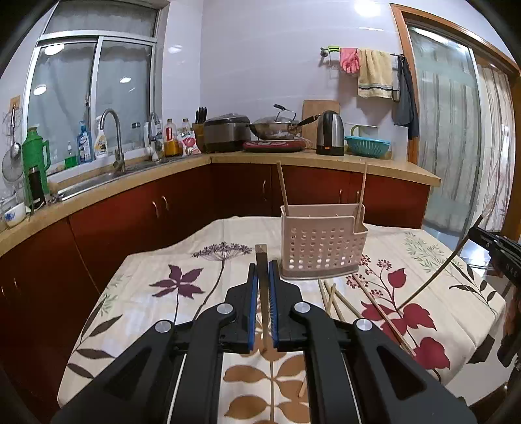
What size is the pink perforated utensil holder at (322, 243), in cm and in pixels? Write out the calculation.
Actual size ~ 16.0 cm
Edge pixels: (322, 204), (324, 278)
Apparent size = sqrt((324 - 322)**2 + (278 - 204)**2) = 74 px
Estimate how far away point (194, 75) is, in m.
1.38
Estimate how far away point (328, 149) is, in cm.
89.9
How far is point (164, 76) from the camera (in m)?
1.13
